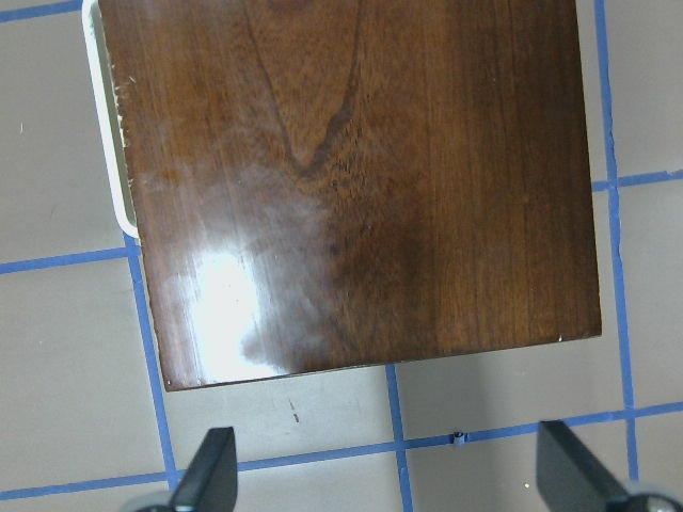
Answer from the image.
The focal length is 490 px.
(1) Is pixel (159, 250) nearer than 27 inches to the camera or not?
Solution: Yes
(2) Am I right that pixel (533, 108) is closer to the camera than pixel (619, 382), or not?
Solution: Yes
(3) Pixel (529, 65) or pixel (634, 301): which one is nearer the camera? Tell me briefly.
Solution: Going with pixel (529, 65).
